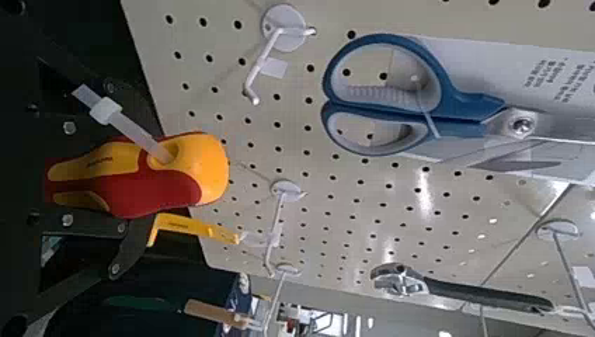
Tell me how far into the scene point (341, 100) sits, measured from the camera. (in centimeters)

15.9 centimeters.

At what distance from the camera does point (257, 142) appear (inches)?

12.1 inches.

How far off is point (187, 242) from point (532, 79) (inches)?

19.2 inches.

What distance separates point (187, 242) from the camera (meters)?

0.497 meters.

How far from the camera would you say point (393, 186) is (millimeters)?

311 millimeters.

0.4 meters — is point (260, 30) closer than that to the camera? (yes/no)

Yes.

